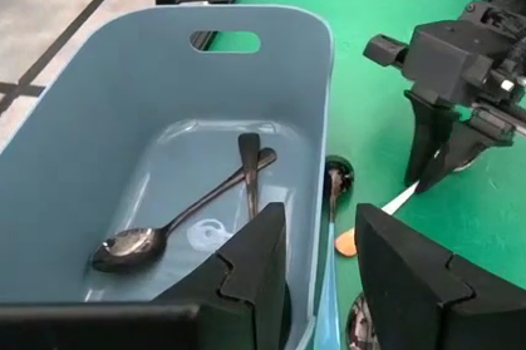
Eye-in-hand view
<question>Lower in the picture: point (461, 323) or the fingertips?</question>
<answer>Point (461, 323).</answer>
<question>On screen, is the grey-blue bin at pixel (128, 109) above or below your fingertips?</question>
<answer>Above.</answer>
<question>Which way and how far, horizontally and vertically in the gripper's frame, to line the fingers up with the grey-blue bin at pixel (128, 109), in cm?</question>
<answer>Left 14.2 centimetres; down 3.0 centimetres.</answer>
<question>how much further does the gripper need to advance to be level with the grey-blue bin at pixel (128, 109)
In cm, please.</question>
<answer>~23.9 centimetres.</answer>
